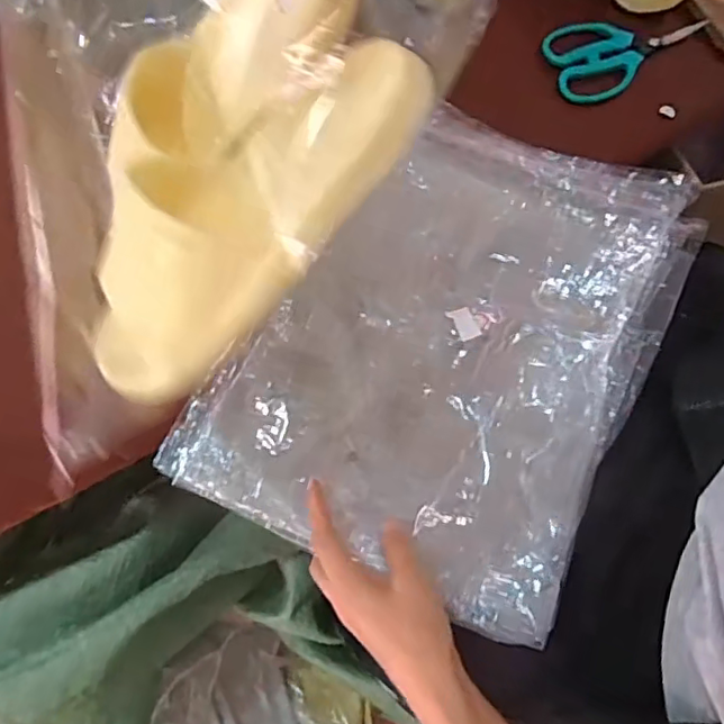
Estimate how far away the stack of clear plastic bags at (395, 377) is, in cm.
50.8
